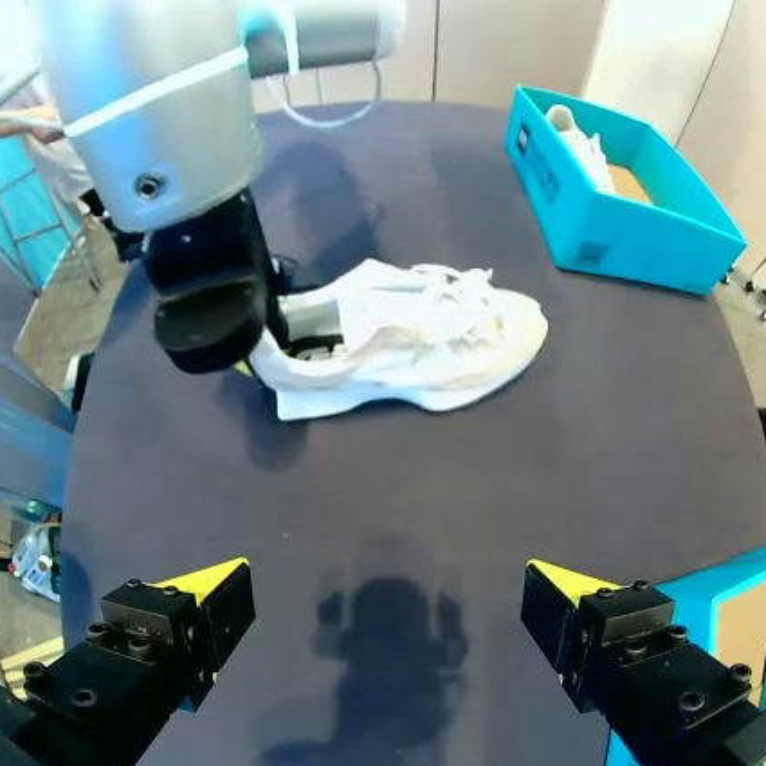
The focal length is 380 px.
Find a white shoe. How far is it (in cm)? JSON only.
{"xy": [426, 336], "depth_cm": 30.6}
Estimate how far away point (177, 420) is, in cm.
37.9
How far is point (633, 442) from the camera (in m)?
0.364
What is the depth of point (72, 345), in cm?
135.7
